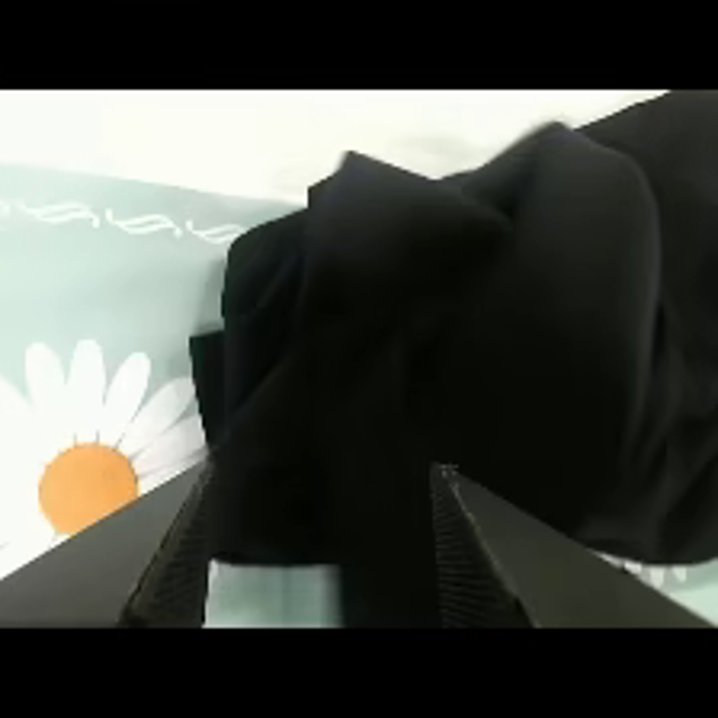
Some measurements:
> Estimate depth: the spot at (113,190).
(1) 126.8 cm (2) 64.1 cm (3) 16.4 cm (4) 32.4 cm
4
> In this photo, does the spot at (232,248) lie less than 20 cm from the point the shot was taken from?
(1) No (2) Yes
1
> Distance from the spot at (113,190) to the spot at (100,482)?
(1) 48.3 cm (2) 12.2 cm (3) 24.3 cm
2
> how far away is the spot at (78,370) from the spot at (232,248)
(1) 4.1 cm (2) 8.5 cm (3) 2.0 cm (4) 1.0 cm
2
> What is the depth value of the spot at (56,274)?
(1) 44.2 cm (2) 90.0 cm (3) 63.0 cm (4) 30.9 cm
4
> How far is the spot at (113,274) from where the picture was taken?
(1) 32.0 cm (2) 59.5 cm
1
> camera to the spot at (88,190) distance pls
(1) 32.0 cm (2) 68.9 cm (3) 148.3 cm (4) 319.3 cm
1
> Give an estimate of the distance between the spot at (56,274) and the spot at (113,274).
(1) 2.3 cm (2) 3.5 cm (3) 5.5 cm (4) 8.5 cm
1
